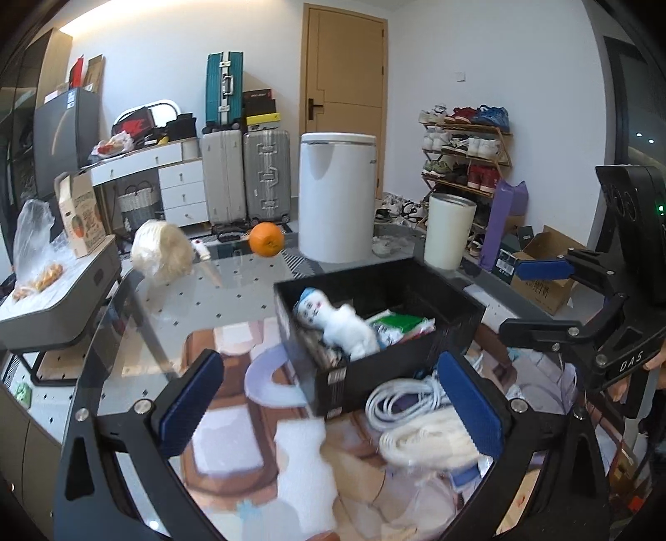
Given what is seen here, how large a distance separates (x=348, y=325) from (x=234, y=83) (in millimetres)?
1934

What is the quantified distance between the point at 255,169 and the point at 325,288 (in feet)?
5.60

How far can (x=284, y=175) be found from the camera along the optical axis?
1781 mm

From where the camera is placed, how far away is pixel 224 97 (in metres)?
1.35

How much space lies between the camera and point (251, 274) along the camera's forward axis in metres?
0.41

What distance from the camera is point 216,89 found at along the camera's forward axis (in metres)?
1.30

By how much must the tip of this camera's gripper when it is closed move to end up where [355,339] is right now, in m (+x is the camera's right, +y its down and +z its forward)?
(0.020, 0.017, 0.075)

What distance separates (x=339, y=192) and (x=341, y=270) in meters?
0.18

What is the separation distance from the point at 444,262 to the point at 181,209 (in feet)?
6.05

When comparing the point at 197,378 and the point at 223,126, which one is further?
the point at 223,126

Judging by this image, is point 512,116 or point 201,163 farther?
point 201,163

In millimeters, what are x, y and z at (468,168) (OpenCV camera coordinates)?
(925, -735, 1449)

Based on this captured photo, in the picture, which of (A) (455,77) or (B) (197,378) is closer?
(B) (197,378)

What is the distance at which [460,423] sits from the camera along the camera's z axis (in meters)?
0.17

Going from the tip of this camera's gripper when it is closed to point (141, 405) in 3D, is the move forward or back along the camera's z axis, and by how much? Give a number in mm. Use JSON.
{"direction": "back", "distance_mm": 73}

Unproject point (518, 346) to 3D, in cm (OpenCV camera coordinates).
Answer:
(11.1, 4.1, 11.9)

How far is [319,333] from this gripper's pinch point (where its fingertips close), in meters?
0.11

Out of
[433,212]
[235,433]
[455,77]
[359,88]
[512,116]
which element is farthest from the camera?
[359,88]

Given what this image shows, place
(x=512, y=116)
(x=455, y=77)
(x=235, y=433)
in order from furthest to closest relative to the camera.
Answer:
(x=455, y=77), (x=512, y=116), (x=235, y=433)

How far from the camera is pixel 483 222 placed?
1.40m

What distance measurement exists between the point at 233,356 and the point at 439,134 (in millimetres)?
1860

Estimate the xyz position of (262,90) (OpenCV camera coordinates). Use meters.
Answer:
(-0.538, -1.442, 1.545)

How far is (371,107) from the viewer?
2.18 m

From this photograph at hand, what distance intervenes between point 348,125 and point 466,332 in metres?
2.53

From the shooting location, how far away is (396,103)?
6.833 ft

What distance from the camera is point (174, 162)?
4.646 feet

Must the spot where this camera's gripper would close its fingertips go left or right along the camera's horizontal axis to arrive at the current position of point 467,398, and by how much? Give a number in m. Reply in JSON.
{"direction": "right", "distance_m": 0.051}
